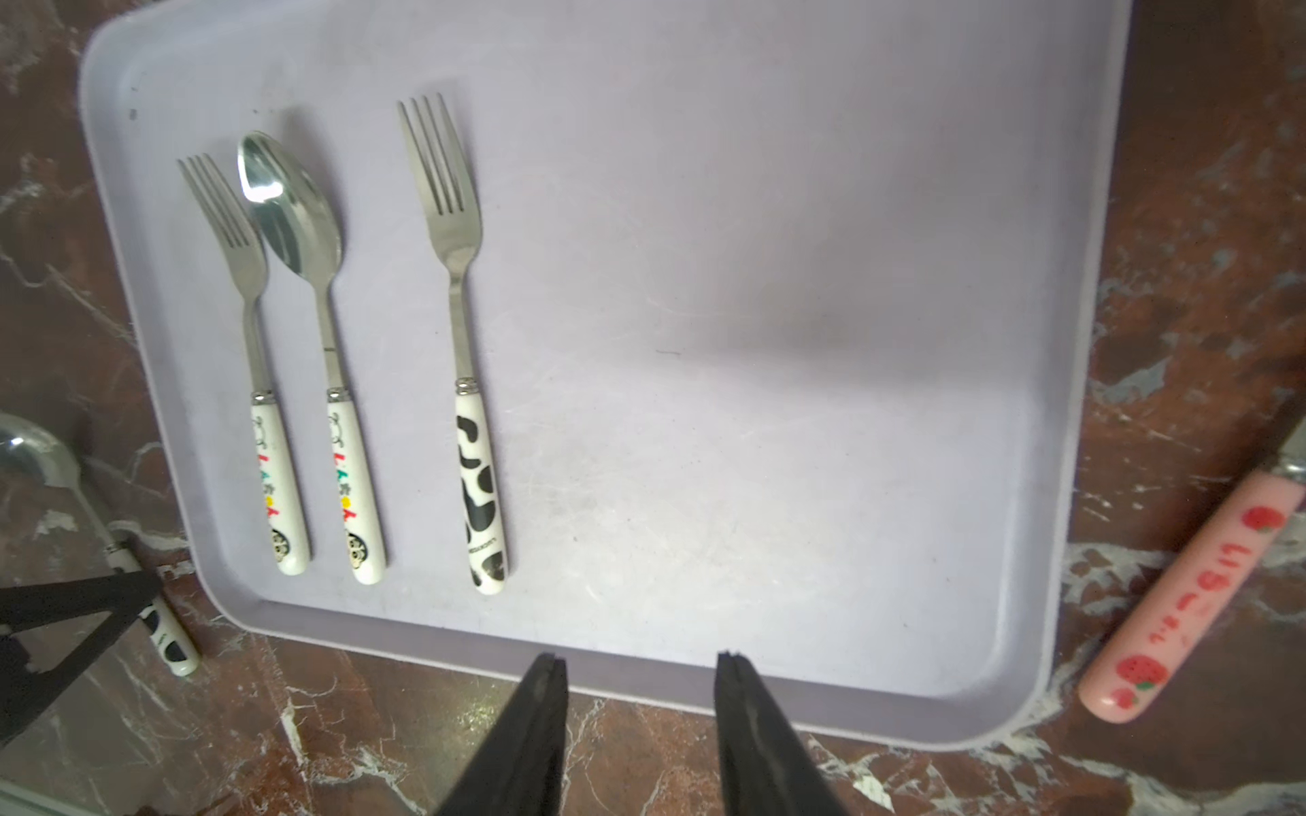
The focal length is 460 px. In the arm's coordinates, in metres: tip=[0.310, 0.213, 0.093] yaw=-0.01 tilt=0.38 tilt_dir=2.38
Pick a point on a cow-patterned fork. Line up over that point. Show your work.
Cow-patterned fork: pixel (466, 339)
Where the gripper would land: (706, 506)
Offset right in the image: about -0.102 m
Offset up in the image: about 0.056 m
Image right, in the arm's axes = (cos(yaw), sin(yaw)) = (cos(-0.01), sin(-0.01)) = (1.000, -0.010)
Image up, in the arm's axes = (-sin(yaw), cos(yaw)) = (0.010, 1.000)
Move = offset right * image right + offset up * image up = -0.102 * (1.000, -0.010) + 0.056 * (0.010, 1.000) = (-0.101, 0.057) m
Target = tip + move = (0.310, 0.213) + (-0.101, 0.057) = (0.209, 0.270) m
Length of the move = sqrt((-0.101)^2 + 0.057^2) = 0.116 m
Already lined up (within 0.02 m)? 0.116 >= 0.02, so no
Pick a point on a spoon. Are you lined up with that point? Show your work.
Spoon: pixel (301, 225)
Where the gripper would land: (706, 506)
Offset right in the image: about -0.172 m
Offset up in the image: about 0.098 m
Image right, in the arm's axes = (cos(yaw), sin(yaw)) = (cos(-0.01), sin(-0.01)) = (1.000, -0.010)
Image up, in the arm's axes = (-sin(yaw), cos(yaw)) = (0.010, 1.000)
Move = offset right * image right + offset up * image up = -0.172 * (1.000, -0.010) + 0.098 * (0.010, 1.000) = (-0.171, 0.100) m
Target = tip + move = (0.310, 0.213) + (-0.171, 0.100) = (0.139, 0.313) m
Length of the move = sqrt((-0.171)^2 + 0.100^2) = 0.198 m
Lined up (within 0.02 m)? 0.198 >= 0.02, so no
